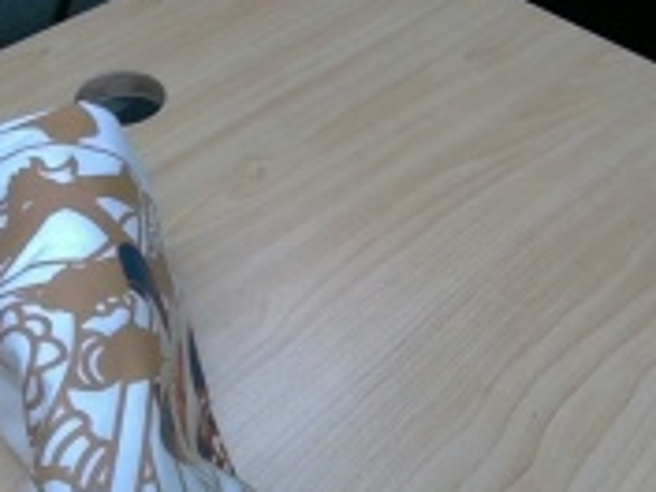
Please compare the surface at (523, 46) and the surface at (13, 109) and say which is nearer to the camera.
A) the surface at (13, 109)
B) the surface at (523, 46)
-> A
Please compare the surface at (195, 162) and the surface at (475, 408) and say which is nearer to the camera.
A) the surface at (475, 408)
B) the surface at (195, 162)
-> A
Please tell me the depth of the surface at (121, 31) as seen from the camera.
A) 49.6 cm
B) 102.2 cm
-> A
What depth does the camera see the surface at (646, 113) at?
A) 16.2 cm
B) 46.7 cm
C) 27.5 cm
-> B
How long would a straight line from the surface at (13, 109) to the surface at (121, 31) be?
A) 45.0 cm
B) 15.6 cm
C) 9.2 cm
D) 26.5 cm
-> C
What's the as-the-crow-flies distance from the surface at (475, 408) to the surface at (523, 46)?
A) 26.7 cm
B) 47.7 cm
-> A
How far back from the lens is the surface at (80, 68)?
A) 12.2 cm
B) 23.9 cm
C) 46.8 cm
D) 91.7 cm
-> C
